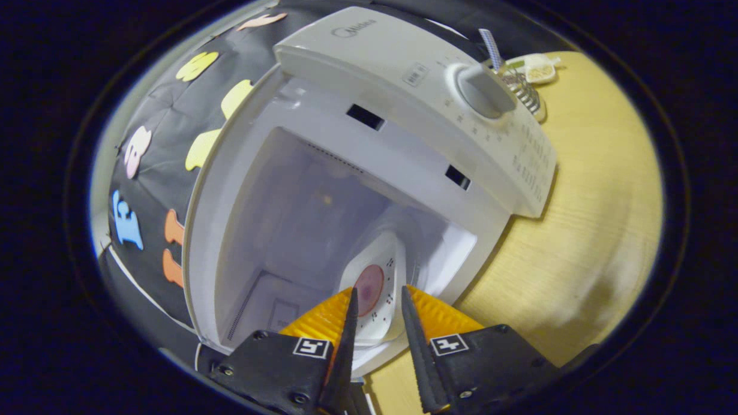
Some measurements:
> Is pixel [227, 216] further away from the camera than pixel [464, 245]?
Nope
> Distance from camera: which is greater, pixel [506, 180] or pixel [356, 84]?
Pixel [506, 180]
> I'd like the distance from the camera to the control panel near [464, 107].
81 mm
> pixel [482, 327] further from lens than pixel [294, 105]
Nope
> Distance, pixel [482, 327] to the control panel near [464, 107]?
134 mm
